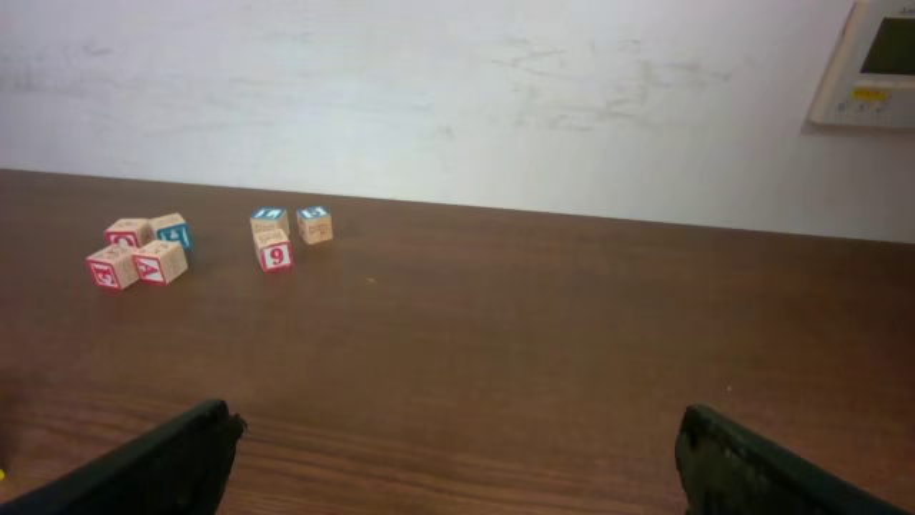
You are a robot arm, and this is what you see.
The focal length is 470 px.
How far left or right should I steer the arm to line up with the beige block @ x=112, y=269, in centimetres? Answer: 31.2 cm left
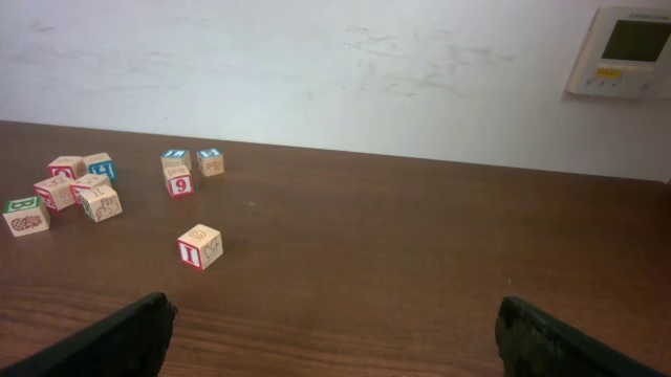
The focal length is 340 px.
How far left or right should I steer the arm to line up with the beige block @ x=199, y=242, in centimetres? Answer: 13.1 cm left
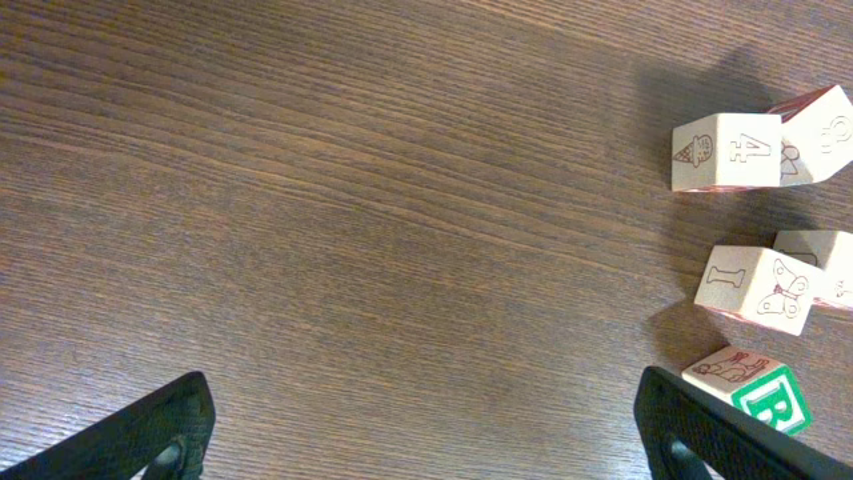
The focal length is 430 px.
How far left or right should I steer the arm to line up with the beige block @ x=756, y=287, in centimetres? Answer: 13.9 cm right
